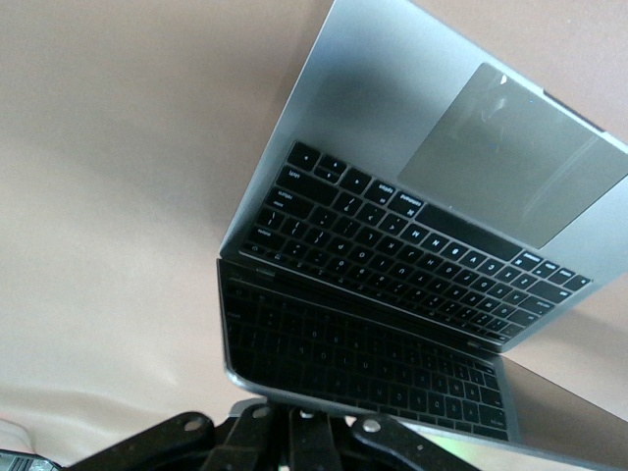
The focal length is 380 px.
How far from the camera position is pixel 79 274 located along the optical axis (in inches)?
12.41

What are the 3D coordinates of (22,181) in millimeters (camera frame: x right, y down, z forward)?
(-201, -40, 257)

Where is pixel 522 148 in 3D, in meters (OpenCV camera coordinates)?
(0.129, -0.057, 0.237)

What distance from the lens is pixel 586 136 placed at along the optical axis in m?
0.232

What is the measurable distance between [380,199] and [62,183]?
21.8 cm

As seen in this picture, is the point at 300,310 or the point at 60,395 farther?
the point at 60,395

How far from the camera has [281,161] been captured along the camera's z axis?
9.55 inches

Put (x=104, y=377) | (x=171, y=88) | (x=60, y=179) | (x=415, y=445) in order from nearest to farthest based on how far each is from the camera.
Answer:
1. (x=415, y=445)
2. (x=171, y=88)
3. (x=60, y=179)
4. (x=104, y=377)

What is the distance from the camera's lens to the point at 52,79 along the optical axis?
21.4cm

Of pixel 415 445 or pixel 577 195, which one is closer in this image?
pixel 415 445

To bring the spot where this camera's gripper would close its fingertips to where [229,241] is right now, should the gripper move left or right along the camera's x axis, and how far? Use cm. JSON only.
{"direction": "left", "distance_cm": 5.6}

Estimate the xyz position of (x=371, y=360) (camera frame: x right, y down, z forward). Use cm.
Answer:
(3.2, 7.1, 22.2)

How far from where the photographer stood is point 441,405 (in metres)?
0.215

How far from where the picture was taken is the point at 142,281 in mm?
320

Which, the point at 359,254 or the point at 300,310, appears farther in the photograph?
the point at 359,254

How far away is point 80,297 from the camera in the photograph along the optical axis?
334 millimetres

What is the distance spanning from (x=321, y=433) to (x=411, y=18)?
19.2cm

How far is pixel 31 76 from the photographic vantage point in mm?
213

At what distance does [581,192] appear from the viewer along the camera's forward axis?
0.259 metres

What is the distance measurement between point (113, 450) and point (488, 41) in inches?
9.44

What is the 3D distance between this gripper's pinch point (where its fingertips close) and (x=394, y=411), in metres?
0.058

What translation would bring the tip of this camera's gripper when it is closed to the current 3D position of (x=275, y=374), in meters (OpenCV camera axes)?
(-0.008, -0.003, 0.004)

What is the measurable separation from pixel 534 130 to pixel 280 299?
0.188 metres

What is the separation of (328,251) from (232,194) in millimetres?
83

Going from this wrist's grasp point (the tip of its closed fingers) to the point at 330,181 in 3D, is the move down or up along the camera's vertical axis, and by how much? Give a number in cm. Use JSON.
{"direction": "up", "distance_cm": 10.1}

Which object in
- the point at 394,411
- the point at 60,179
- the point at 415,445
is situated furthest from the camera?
the point at 60,179

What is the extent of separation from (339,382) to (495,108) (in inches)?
6.95
